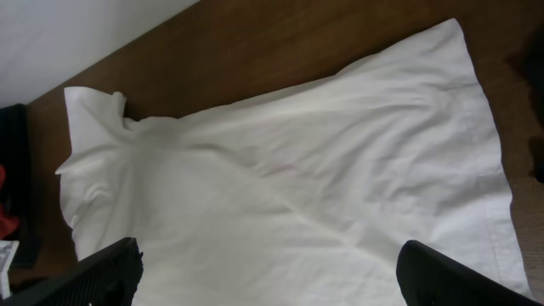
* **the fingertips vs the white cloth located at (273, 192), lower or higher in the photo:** lower
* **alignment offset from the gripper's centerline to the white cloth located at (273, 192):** right: 3 millimetres; down: 112 millimetres
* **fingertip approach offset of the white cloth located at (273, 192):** 212 millimetres
